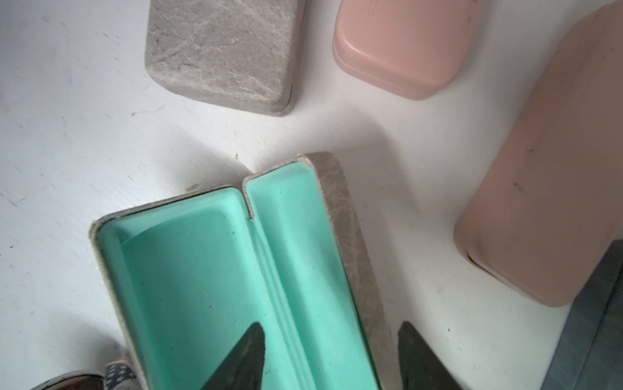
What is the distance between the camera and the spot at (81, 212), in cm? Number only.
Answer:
15.4
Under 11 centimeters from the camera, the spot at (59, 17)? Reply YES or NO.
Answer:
NO
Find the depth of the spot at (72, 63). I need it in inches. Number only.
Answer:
5.8
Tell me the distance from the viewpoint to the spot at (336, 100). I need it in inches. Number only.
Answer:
5.8
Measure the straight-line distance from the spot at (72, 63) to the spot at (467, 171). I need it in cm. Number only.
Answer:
23.8
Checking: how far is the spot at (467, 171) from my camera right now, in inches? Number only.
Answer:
6.0
